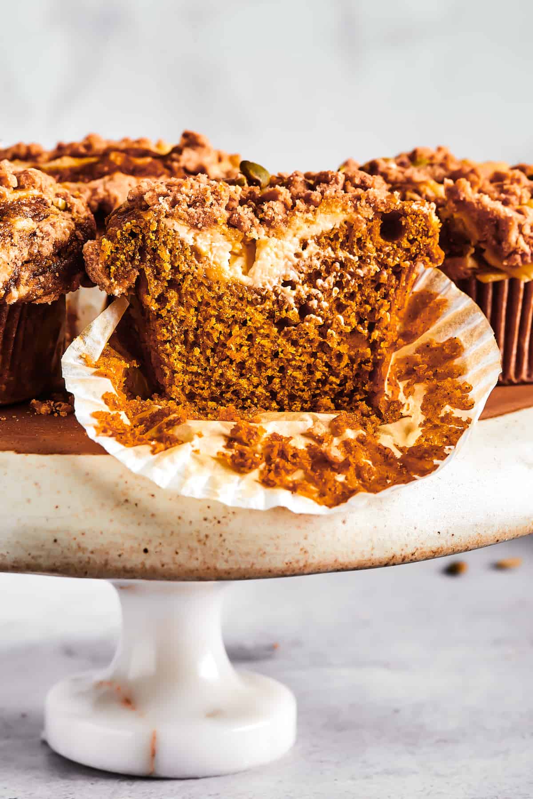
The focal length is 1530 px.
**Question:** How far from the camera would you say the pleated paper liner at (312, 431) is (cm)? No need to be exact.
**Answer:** That's 35 cm.

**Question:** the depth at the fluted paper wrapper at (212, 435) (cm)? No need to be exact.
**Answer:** It's 34 cm away.

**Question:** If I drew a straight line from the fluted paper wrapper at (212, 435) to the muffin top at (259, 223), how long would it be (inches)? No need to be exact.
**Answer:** That's roughly 2 in.

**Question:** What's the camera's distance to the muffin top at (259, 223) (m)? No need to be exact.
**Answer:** Close to 0.36 m.

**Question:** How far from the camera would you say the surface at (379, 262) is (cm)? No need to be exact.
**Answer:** I'd estimate 37 cm.

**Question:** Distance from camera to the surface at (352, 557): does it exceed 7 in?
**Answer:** yes

